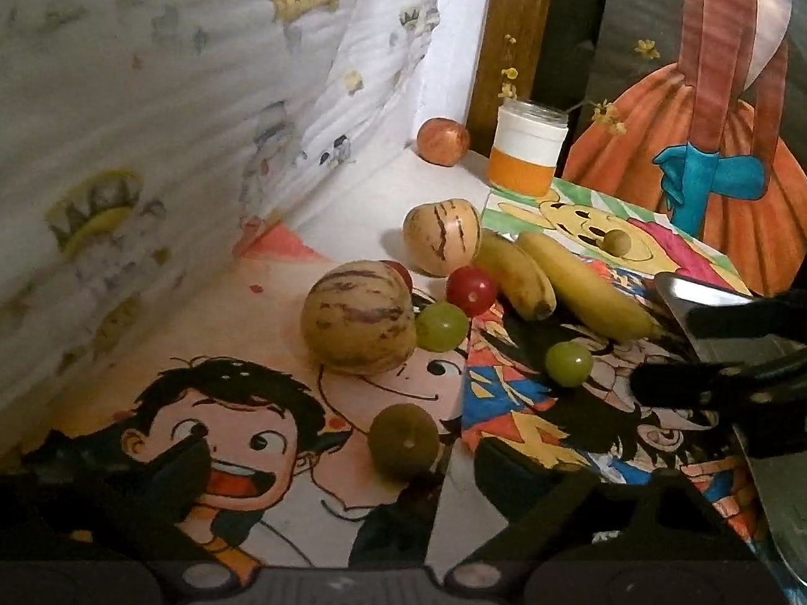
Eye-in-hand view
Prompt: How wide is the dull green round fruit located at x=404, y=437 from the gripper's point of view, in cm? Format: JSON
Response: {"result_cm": 2.6}

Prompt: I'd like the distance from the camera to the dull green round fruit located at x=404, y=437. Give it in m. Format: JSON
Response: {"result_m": 0.157}

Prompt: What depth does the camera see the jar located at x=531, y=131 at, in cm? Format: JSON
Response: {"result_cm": 43.7}

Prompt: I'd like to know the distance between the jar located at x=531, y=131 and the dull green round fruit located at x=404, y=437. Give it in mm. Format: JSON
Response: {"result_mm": 420}

